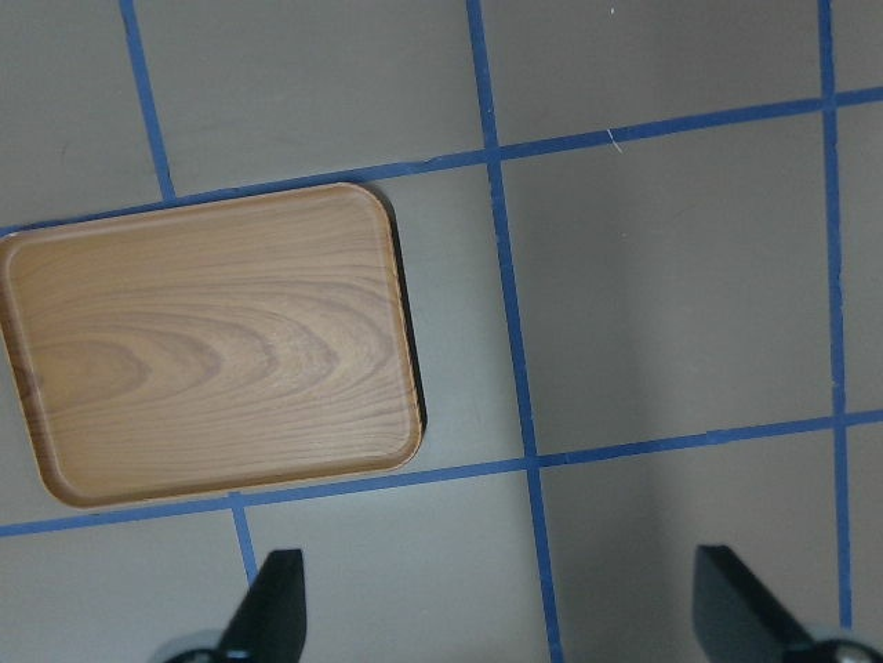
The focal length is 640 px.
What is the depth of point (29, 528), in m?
0.529
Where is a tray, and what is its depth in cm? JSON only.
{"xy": [213, 346], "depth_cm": 49.6}
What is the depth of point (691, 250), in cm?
47.7
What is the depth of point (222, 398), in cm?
50.4
